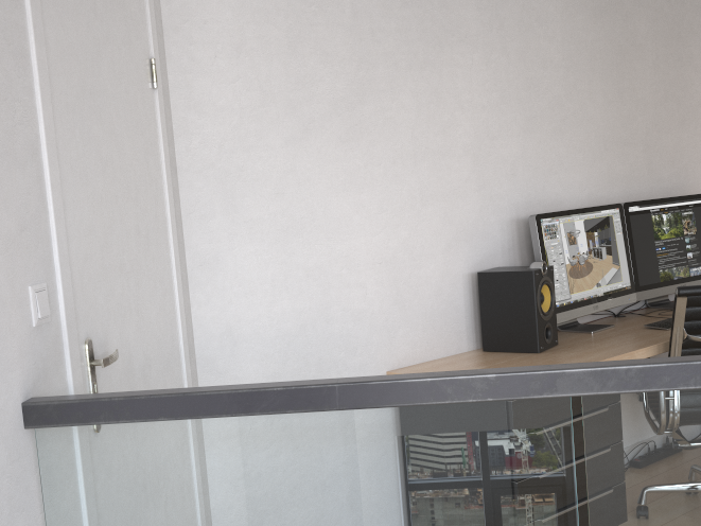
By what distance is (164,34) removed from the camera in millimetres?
2968

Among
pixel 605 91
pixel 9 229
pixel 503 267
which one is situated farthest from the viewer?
pixel 605 91

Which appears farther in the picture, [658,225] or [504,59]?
[658,225]

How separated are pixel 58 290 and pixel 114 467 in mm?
417

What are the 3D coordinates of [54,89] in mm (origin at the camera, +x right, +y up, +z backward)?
(-638, 374, -2009)

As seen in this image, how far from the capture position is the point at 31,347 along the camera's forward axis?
70.2 inches

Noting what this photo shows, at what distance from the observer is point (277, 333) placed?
325cm

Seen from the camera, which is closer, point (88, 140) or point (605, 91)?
point (88, 140)

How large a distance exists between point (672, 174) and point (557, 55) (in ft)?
3.48

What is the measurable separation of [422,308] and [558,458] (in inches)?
80.7

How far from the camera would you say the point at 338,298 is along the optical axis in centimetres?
344

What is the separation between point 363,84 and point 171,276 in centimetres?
115

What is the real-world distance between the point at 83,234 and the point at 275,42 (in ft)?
4.54

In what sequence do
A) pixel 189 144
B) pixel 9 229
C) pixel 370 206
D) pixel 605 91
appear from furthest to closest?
pixel 605 91 > pixel 370 206 > pixel 189 144 > pixel 9 229

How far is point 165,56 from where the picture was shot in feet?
9.75

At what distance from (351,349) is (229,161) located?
85 centimetres

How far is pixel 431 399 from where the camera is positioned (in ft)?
5.46

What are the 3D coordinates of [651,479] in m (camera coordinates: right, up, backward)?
(0.53, -0.38, -1.67)

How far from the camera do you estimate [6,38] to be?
5.88ft

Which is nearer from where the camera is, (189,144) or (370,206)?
(189,144)

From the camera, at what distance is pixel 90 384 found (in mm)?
2064

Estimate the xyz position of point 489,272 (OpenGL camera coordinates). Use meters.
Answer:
(0.55, -0.04, -3.79)

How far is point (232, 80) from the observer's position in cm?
314
